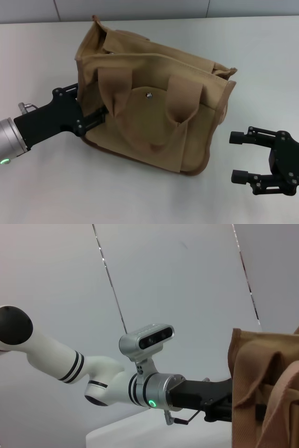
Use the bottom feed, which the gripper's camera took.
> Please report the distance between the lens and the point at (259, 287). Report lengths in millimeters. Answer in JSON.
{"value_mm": 958}
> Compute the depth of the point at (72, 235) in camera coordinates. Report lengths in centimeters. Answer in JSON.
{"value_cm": 87.5}
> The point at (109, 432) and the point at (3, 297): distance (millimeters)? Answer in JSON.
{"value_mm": 456}
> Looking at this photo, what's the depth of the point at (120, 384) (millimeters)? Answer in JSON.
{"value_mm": 623}
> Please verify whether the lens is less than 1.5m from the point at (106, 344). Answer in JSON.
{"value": true}
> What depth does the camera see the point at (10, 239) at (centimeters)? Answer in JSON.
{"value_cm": 85.2}
